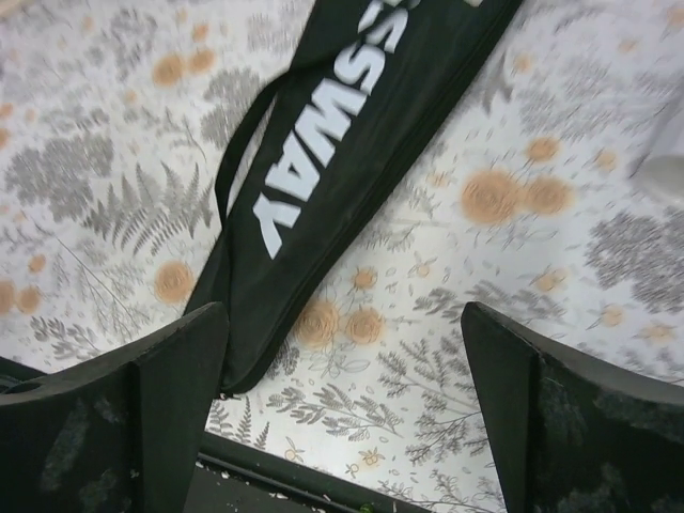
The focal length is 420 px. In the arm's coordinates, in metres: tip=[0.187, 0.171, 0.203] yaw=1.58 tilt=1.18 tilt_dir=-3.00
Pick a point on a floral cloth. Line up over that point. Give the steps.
Floral cloth: at (518, 216)
Where the gripper would land: (418, 352)
Offset right in the picture ≈ 0.082 m
Offset up in the picture ≈ 0.099 m
Picture right, in the arm's axes = (cos(yaw), sin(yaw)) = (cos(1.58), sin(1.58)) = (-0.009, 1.000)
Picture up, in the arm's axes = (-sin(yaw), cos(yaw)) = (-1.000, -0.009)
Move = offset right × picture right + offset up × picture up = 0.082 × (-0.009, 1.000) + 0.099 × (-1.000, -0.009) = (-0.100, 0.081) m
Goal = tip + move = (0.187, 0.171) + (-0.100, 0.081) = (0.087, 0.252) m
Length of the move = √((-0.100)² + 0.081²) = 0.129 m
Lined up to begin with (within 0.02 m)? 0.129 ≥ 0.02, so no
